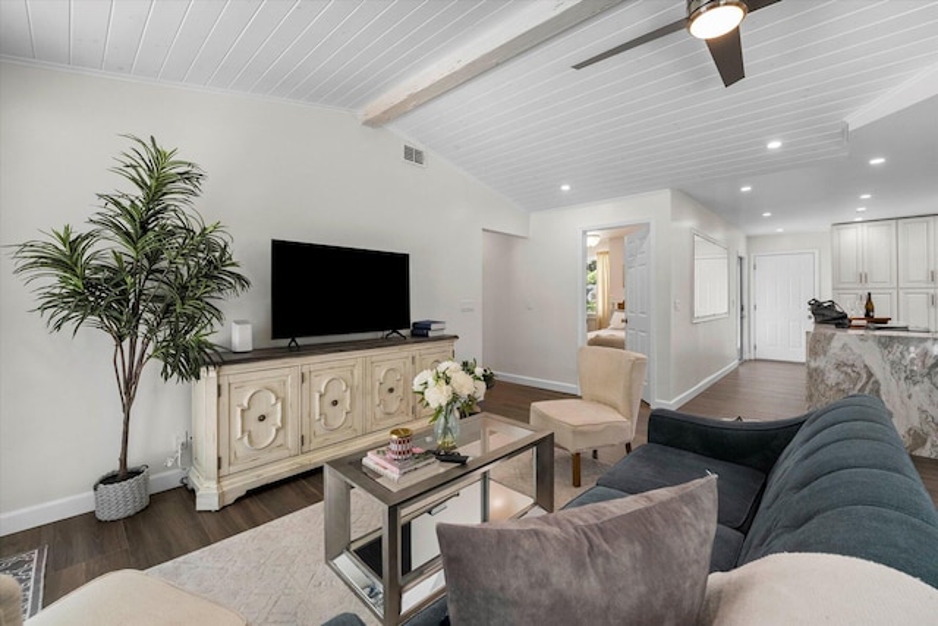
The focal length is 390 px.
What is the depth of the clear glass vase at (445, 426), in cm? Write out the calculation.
Endpoints: (445, 408), (447, 451)
Real size ≈ 21.3 cm
Apparent size = √((447 − 445)² + (451 − 408)²) = 43 px
Distance = focal length × real size ÷ apparent size = 390 × 21.3 ÷ 43 = 193.2 cm
